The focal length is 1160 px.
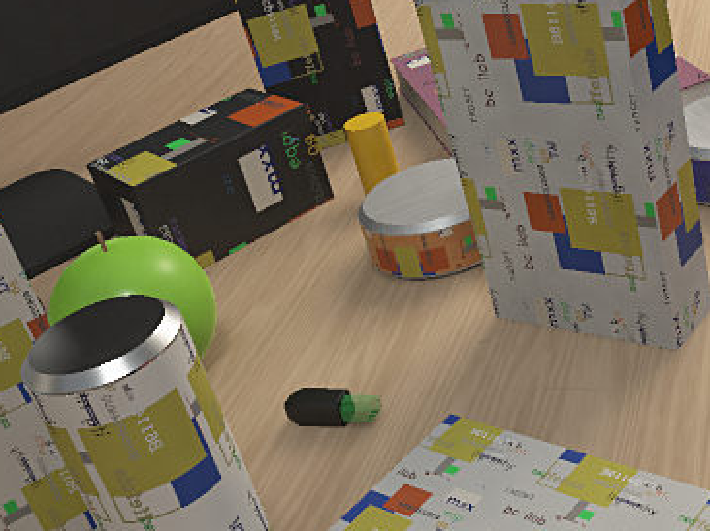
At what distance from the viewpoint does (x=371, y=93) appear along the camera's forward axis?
0.82 metres

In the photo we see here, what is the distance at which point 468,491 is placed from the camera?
41.8 cm

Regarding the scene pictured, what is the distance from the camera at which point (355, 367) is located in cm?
57.1

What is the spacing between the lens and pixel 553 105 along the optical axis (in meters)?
0.48

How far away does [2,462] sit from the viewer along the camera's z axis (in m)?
0.43

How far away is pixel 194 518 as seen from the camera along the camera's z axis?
0.38 meters

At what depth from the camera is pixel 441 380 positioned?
0.54 m

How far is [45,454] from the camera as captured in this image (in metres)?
0.44

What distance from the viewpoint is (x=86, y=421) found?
1.183 feet
